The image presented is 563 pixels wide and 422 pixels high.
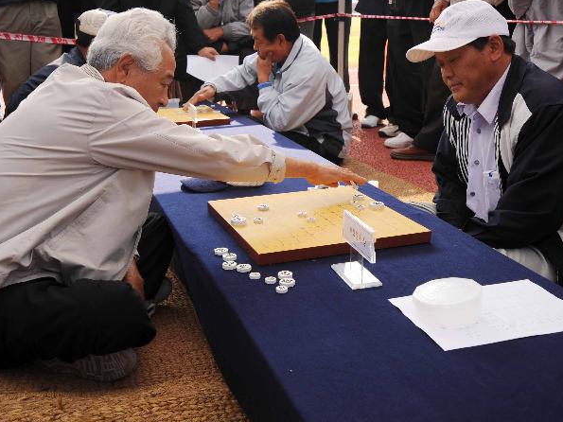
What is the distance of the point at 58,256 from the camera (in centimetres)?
163

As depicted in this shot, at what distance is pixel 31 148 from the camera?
1653 mm

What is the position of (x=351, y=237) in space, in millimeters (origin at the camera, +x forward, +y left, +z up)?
(1461, -147, -57)

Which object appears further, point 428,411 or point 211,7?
point 211,7

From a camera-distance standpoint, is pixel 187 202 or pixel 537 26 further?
pixel 537 26

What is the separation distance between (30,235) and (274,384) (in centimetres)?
76

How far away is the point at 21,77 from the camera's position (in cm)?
465

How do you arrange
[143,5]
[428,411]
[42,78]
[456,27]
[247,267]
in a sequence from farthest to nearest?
[143,5], [42,78], [456,27], [247,267], [428,411]

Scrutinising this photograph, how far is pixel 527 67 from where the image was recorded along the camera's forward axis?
200cm

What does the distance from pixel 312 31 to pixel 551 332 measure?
14.5 feet

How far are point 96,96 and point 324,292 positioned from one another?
727mm

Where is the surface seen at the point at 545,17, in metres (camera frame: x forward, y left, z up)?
(3.46, -1.32, 0.97)

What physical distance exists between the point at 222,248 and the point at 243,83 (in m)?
2.43

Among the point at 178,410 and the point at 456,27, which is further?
the point at 456,27

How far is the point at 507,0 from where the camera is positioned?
3.76 meters

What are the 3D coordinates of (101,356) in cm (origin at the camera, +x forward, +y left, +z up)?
(175, 45, -36)

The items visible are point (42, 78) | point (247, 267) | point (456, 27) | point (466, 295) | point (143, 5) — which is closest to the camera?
point (466, 295)

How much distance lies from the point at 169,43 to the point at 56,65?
1444 millimetres

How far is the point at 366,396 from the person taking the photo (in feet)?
3.47

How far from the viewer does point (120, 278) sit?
177 cm

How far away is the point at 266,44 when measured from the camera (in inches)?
136

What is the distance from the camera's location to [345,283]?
1443 mm

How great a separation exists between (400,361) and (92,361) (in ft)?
3.03
